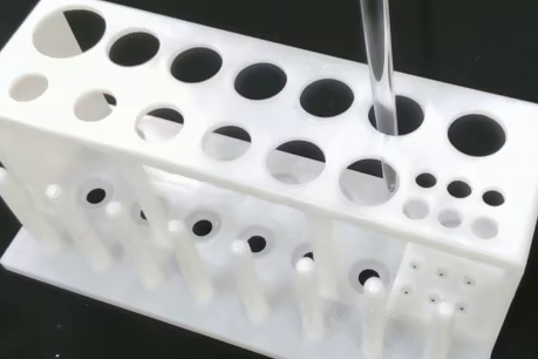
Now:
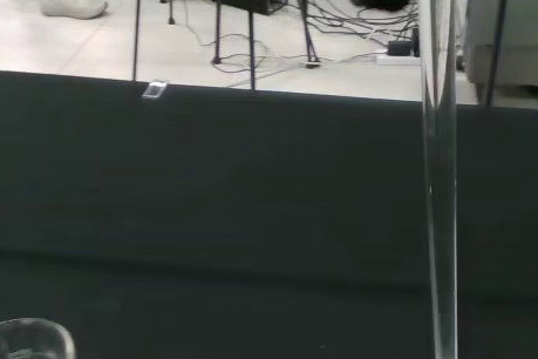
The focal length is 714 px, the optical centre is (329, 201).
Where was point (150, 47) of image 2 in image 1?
out of view
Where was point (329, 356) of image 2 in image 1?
out of view
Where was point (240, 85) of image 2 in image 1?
out of view
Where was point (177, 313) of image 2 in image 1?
out of view
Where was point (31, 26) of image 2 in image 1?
out of view
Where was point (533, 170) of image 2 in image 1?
out of view
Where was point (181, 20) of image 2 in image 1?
out of view
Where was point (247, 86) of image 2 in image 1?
out of view
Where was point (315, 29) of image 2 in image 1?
out of view
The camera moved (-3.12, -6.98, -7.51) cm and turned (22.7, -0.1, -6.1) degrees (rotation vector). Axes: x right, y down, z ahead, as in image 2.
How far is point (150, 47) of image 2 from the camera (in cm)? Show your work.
Match in image 1: out of view, so can't triangulate
Depth by eye ≈ 275.4 cm
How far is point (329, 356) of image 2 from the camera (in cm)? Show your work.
Match in image 1: out of view, so can't triangulate
Depth by eye ≈ 53.6 cm
